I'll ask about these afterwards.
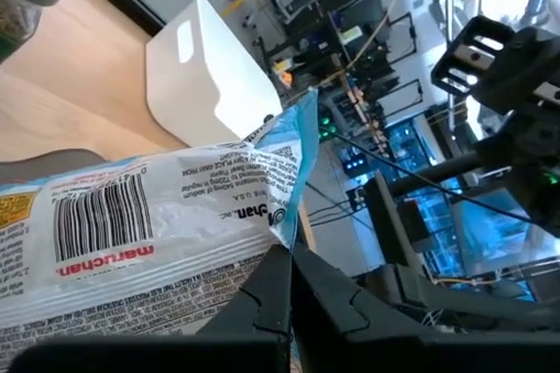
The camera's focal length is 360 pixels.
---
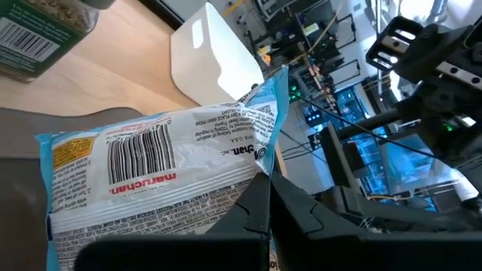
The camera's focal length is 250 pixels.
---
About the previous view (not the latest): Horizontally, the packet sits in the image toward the left.
